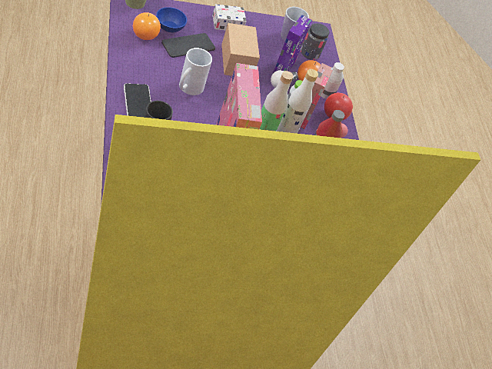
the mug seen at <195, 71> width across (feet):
0.2
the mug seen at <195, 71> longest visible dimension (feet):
0.4
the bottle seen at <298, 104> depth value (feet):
6.0
